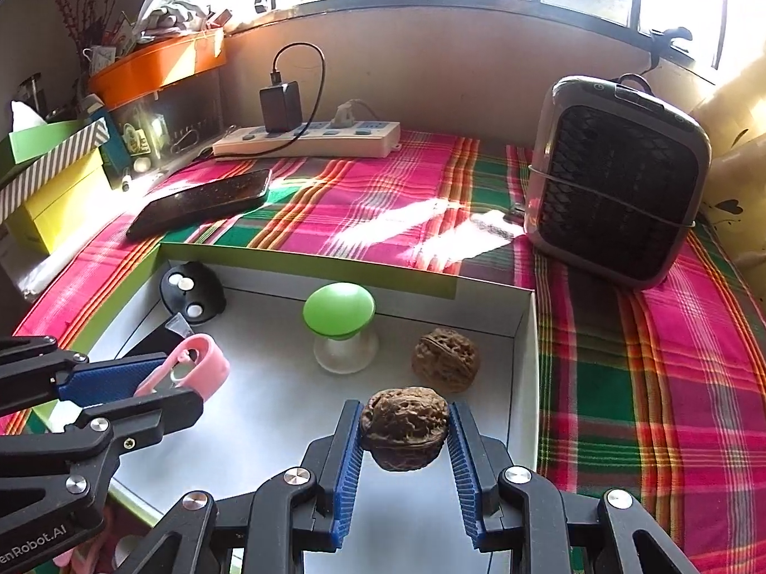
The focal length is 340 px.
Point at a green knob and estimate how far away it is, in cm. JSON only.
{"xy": [338, 311], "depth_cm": 15.1}
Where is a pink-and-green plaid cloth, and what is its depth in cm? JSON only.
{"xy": [669, 399], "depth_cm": 15.2}
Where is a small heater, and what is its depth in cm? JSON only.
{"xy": [620, 163], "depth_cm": 15.7}
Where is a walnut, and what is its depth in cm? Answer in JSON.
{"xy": [403, 427], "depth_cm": 10.3}
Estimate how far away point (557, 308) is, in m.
0.198
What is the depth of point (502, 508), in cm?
7.2
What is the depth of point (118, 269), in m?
0.236
